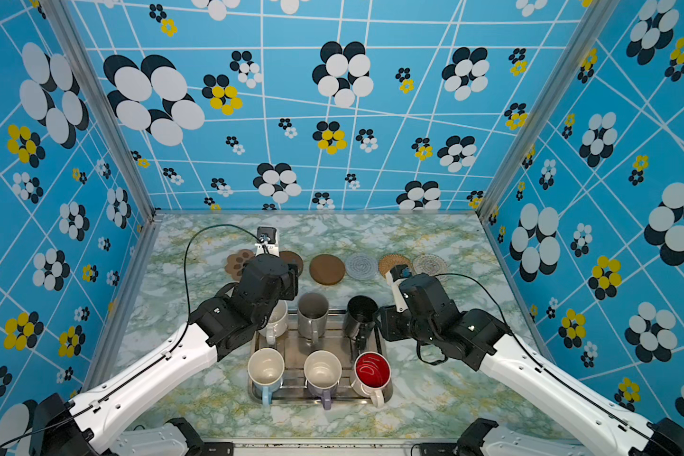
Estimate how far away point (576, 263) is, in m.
0.868
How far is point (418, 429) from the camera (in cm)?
79.6
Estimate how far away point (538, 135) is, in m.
0.984
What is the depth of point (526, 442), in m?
0.576
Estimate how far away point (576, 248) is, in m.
0.863
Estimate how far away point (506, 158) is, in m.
1.081
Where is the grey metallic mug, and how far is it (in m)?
(312, 308), 0.888 m
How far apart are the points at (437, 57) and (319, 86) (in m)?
0.301
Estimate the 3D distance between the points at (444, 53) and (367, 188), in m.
0.458
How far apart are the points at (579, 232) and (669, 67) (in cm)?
36.5
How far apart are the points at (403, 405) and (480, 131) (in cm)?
79.2
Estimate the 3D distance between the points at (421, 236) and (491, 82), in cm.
47.7
